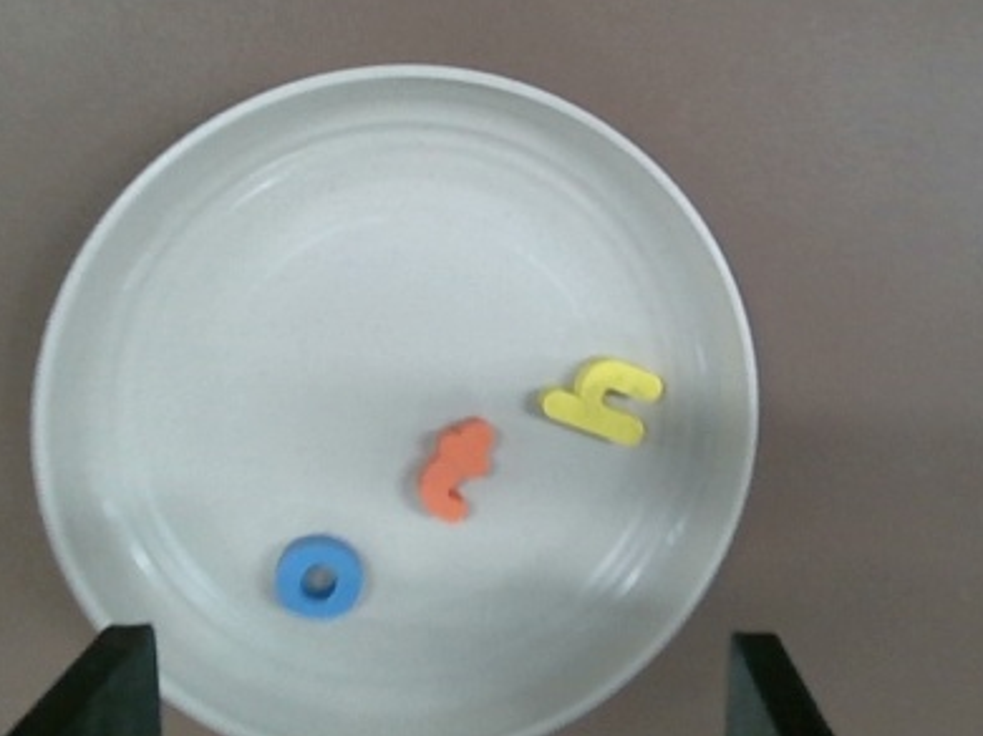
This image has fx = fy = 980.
Query: Determine if the plate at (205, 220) is positioned left of the end effector.
Result: Yep.
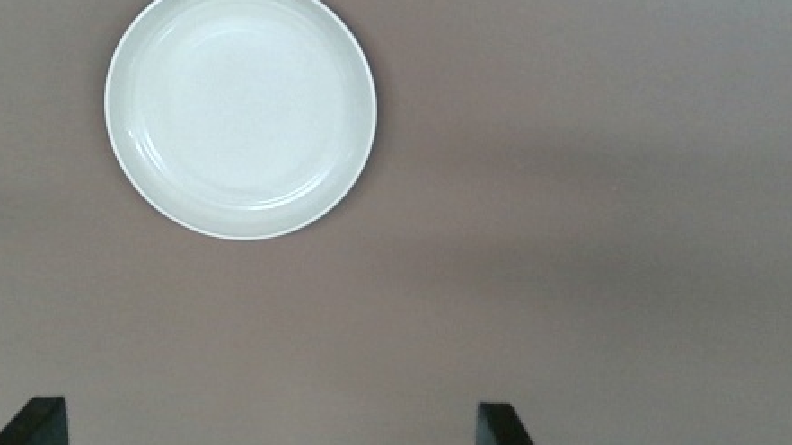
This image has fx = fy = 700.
Query: Determine if the beige plate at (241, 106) is positioned left of the end effector.
Result: Yep.
